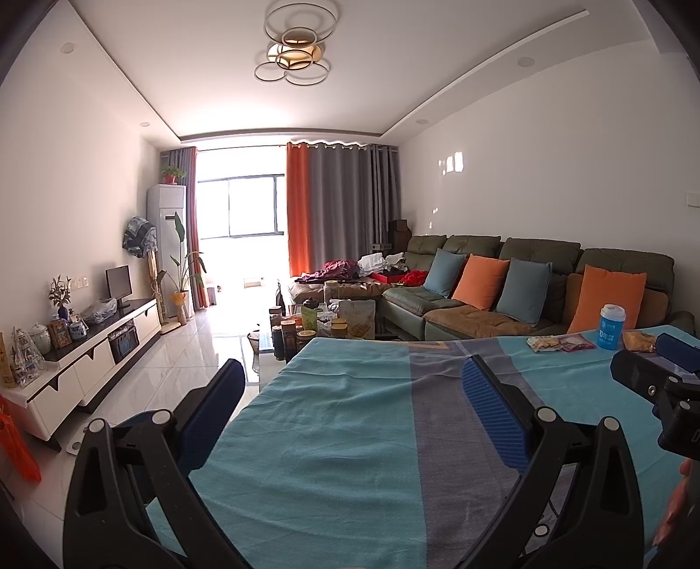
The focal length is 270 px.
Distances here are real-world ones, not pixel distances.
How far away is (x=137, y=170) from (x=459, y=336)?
380.8 cm

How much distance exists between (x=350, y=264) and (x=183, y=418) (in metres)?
3.106

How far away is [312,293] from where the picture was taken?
7.758ft

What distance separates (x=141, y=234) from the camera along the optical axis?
233.2 centimetres

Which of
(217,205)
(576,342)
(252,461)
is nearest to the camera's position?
(252,461)

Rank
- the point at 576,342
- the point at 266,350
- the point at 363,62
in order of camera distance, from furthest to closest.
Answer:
the point at 363,62, the point at 266,350, the point at 576,342

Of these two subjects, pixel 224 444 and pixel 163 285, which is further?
pixel 163 285

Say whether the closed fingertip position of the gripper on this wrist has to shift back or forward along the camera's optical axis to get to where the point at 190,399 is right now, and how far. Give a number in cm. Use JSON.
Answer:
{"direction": "back", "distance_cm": 5.8}

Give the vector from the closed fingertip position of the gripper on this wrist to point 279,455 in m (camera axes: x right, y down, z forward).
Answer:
(-0.068, 0.125, 0.075)

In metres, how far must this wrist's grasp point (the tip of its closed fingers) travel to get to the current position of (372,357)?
0.302

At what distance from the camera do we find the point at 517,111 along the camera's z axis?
1693 millimetres

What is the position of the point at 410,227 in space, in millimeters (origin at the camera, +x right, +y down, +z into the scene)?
(837, -827, 3901)

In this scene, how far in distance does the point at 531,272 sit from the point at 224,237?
12.936ft

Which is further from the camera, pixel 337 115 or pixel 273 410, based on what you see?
pixel 337 115

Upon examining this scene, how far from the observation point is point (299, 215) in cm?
370.3

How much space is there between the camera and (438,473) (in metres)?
0.179

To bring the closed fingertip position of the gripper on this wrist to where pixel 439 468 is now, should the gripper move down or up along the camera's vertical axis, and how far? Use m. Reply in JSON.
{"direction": "down", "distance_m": 0.127}

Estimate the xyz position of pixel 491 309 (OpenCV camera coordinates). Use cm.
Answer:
(99.7, 19.2, 176.2)

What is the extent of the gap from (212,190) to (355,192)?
88.03 inches

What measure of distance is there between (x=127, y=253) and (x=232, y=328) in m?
1.539

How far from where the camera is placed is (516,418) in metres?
0.063

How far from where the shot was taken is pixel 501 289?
1.736m

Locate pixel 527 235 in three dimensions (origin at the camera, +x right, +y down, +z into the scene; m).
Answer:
(1.436, -0.395, 1.874)

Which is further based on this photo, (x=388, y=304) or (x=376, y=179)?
(x=376, y=179)

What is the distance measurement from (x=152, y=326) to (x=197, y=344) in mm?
565

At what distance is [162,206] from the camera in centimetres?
268.2

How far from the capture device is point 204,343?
7.502 ft
